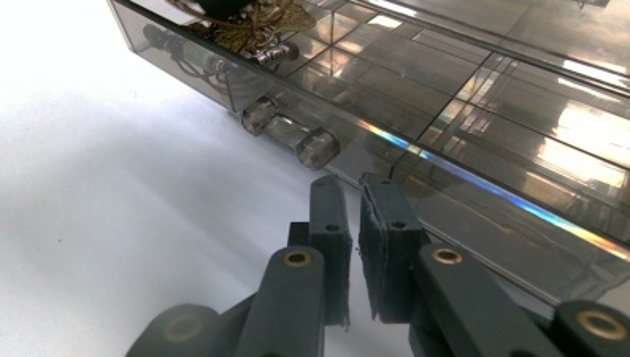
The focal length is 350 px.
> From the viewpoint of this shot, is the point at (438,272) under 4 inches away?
Yep
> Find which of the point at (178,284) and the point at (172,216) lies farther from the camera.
point at (172,216)
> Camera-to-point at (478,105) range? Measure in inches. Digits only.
9
